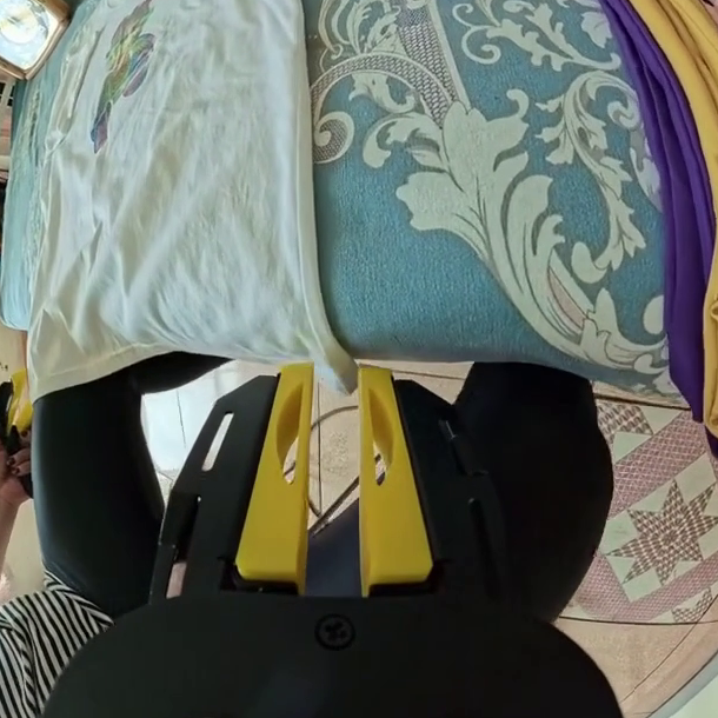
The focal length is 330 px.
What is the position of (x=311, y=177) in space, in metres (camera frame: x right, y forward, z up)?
(-0.033, 0.221, 0.133)

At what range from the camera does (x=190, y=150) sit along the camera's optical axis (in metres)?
0.27

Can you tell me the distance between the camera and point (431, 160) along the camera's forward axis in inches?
7.36

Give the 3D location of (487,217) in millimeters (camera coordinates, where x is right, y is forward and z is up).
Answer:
(75, 176, 82)

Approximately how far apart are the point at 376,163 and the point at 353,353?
13.8cm

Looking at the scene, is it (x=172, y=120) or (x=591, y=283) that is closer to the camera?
(x=591, y=283)

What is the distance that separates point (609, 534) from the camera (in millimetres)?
812

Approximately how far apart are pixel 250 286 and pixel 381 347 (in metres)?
0.12

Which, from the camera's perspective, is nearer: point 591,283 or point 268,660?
point 268,660

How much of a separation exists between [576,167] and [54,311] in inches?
30.61

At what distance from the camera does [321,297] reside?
0.775 ft

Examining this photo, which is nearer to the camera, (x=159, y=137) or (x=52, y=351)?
(x=159, y=137)

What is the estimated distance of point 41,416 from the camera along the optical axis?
425 millimetres

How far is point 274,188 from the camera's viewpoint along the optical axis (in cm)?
23.3

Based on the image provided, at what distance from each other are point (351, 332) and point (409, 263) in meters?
0.07

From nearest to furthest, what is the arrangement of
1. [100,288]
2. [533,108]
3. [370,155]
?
[533,108] → [370,155] → [100,288]

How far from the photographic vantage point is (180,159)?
10.95 inches

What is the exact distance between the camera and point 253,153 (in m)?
0.24

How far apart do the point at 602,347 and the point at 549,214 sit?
0.273 feet

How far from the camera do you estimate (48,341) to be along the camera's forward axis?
1.491 ft

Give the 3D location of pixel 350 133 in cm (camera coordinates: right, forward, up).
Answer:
(-0.4, 20.9, 16.1)

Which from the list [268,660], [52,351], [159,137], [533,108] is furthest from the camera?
[52,351]

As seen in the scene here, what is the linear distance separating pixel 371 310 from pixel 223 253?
5.52 inches
